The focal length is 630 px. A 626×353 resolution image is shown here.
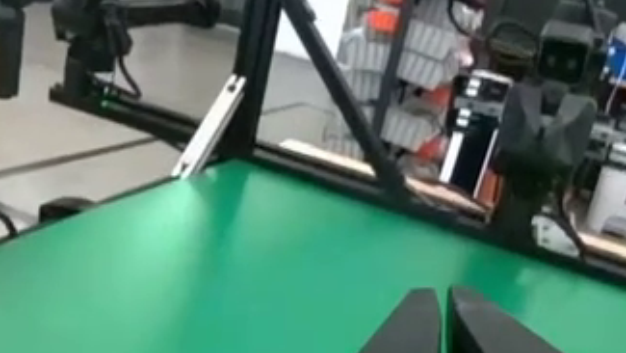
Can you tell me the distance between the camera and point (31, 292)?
0.431 metres

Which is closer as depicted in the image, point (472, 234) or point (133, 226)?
point (133, 226)

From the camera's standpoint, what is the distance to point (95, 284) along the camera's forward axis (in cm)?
45.5

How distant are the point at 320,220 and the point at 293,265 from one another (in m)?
0.124

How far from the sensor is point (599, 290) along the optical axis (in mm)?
654

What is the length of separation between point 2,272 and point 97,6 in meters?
0.471

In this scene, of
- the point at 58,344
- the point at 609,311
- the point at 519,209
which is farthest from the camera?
the point at 519,209

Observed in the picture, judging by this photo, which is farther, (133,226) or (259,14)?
(259,14)

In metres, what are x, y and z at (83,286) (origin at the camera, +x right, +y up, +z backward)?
(-0.158, -0.077, -0.449)

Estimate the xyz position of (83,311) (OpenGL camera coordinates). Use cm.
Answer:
(-14.8, -8.8, -42.1)

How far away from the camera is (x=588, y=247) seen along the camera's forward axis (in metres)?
0.722

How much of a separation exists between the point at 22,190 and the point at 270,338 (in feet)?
8.177

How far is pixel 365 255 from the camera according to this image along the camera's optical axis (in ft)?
2.005

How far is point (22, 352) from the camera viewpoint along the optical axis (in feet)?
1.219

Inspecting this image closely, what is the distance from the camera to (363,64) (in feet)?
9.023

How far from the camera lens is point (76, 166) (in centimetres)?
299.3

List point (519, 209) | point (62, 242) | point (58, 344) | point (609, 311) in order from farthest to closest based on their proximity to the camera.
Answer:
point (519, 209)
point (609, 311)
point (62, 242)
point (58, 344)

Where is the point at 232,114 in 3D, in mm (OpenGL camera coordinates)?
(-94, 73, -768)

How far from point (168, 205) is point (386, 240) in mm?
222

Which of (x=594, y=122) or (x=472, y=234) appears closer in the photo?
(x=594, y=122)

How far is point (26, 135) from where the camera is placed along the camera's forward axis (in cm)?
308.2

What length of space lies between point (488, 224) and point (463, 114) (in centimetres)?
19.8

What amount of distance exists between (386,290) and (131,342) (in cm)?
23.0
